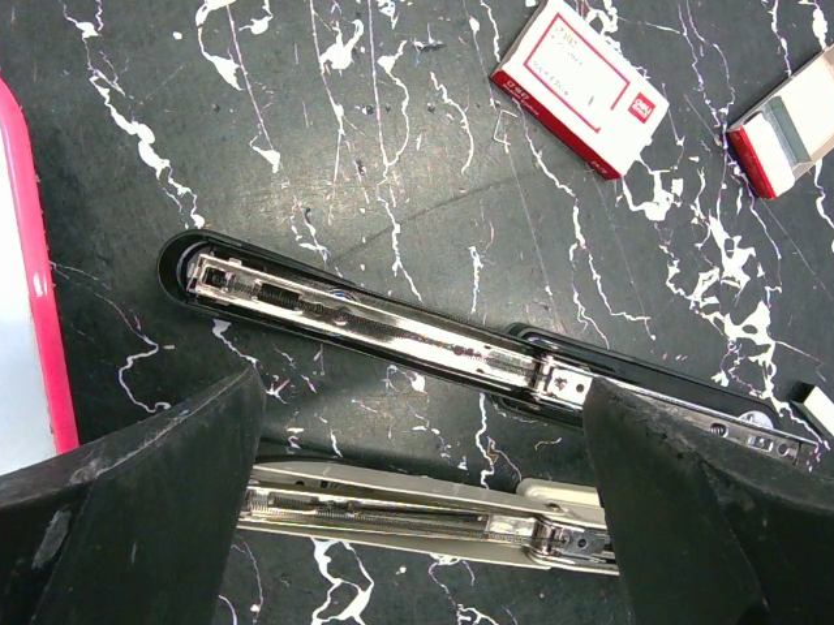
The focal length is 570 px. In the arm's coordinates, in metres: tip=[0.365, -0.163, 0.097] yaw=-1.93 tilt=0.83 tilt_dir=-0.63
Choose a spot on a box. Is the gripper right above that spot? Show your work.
Box: pixel (566, 74)
Going straight down, the gripper lands at: (377, 354)
Offset right in the picture ≈ 0.079 m
Offset up in the picture ≈ 0.109 m
Picture right, in the arm's axes = (cos(yaw), sin(yaw)) = (cos(-1.93), sin(-1.93)) = (-0.352, -0.936)
Picture up, in the arm's axes = (-sin(yaw), cos(yaw)) = (0.936, -0.352)
Move = offset right × picture right + offset up × picture up = 0.079 × (-0.352, -0.936) + 0.109 × (0.936, -0.352) = (0.074, -0.112) m
Target = tip + move = (0.365, -0.163) + (0.074, -0.112) = (0.439, -0.275) m
Distance to move = √(0.074² + (-0.112)²) = 0.134 m
Lined up (within 0.02 m)? 0.134 ≥ 0.02, so no
